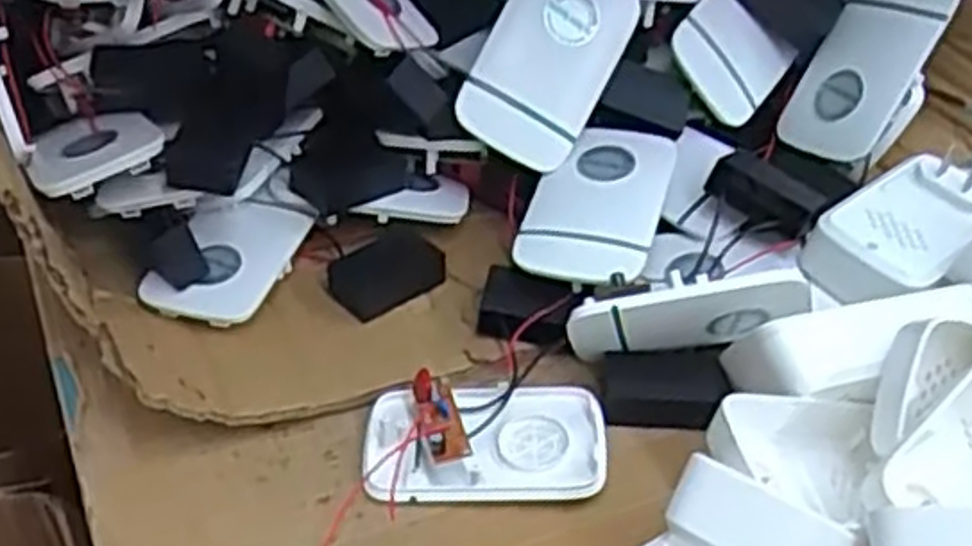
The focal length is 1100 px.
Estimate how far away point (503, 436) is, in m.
0.433
